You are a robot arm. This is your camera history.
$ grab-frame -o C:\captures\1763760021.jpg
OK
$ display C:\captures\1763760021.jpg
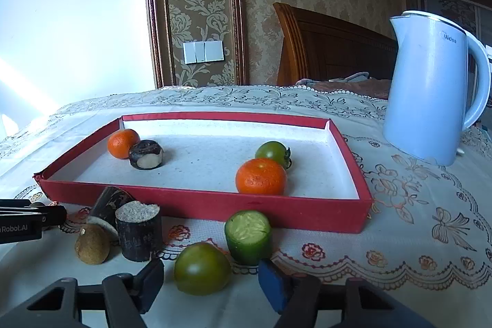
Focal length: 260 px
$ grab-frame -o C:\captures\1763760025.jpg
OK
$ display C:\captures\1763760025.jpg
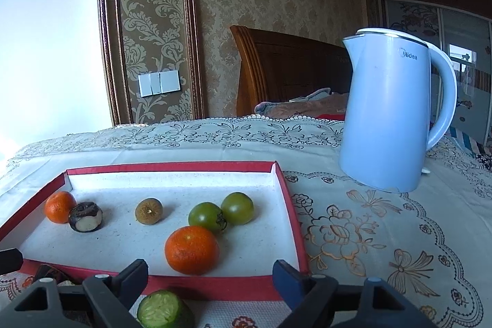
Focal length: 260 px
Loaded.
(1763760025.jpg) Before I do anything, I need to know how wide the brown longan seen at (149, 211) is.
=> Approximately 3.0 centimeters.
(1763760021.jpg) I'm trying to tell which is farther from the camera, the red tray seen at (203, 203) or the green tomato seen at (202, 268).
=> It's the red tray.
